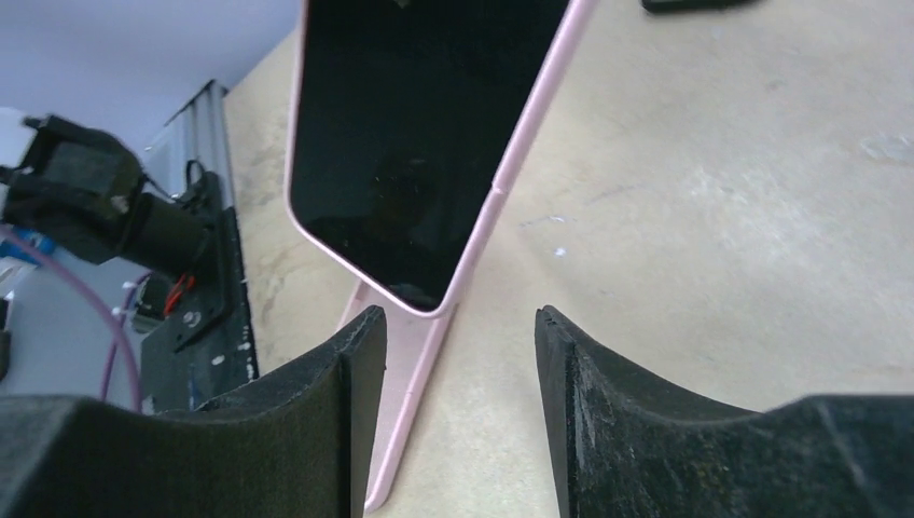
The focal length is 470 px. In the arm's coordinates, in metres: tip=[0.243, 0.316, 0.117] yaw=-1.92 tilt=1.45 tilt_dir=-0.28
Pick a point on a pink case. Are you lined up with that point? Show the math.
Pink case: at (407, 369)
Going straight down, the gripper lands at: (568, 391)
Gap right in the image: about -0.095 m
Gap up in the image: about 0.026 m
Image right, in the arm's axes = (cos(yaw), sin(yaw)) = (cos(-1.92), sin(-1.92)) = (-0.342, -0.940)
Image up, in the arm's axes = (-sin(yaw), cos(yaw)) = (0.940, -0.342)
Move = gap right * image right + gap up * image up = -0.095 * (-0.342, -0.940) + 0.026 * (0.940, -0.342) = (0.057, 0.080) m
Goal = tip + move = (0.243, 0.316) + (0.057, 0.080) = (0.300, 0.396) m
Length of the move = sqrt(0.057^2 + 0.080^2) = 0.098 m
Lined up (within 0.02 m)? 0.098 >= 0.02, so no
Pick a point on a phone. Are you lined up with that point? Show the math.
Phone: at (429, 76)
Going straight down, the gripper lands at: (568, 391)
Gap right in the image: about 0.021 m, after correcting for the viewing angle (in raw pixels, the point is left of the landing spot)
Gap up in the image: about 0.045 m
Image right, in the arm's axes = (cos(yaw), sin(yaw)) = (cos(-1.92), sin(-1.92)) = (-0.342, -0.940)
Image up, in the arm's axes = (-sin(yaw), cos(yaw)) = (0.940, -0.342)
Move = gap right * image right + gap up * image up = 0.021 * (-0.342, -0.940) + 0.045 * (0.940, -0.342) = (0.035, -0.035) m
Goal = tip + move = (0.243, 0.316) + (0.035, -0.035) = (0.278, 0.281) m
Length of the move = sqrt(0.035^2 + (-0.035)^2) = 0.049 m
Lined up (within 0.02 m)? 0.049 >= 0.02, so no
